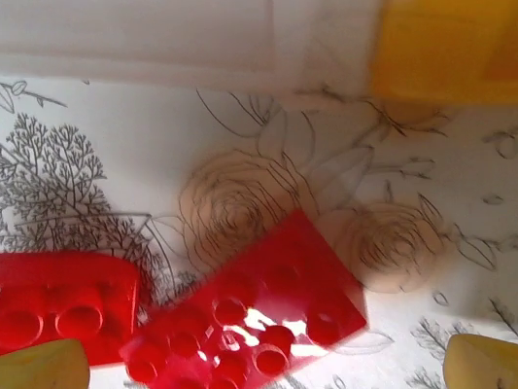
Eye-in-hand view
Only counting the approach direction, the short red lego at [40, 307] is forward of the fingertip plane by 0.015m.
The short red lego at [40, 307] lies to the gripper's left.
In this image, the depth of the long red lego at [249, 332] is roughly 0.094m.
